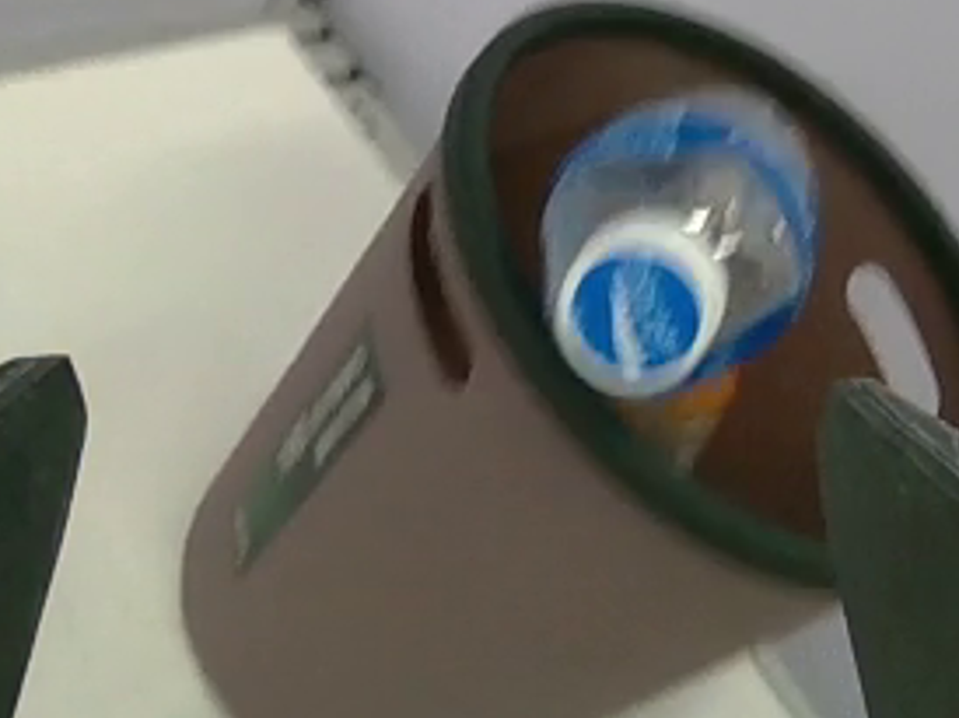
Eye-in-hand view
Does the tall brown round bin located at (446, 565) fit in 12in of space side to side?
yes

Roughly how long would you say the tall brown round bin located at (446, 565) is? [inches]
approx. 11.5in

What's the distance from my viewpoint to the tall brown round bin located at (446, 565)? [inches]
approx. 14.8in

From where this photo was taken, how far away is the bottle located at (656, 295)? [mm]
approx. 259mm

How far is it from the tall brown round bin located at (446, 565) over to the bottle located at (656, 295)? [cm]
approx. 14.7cm

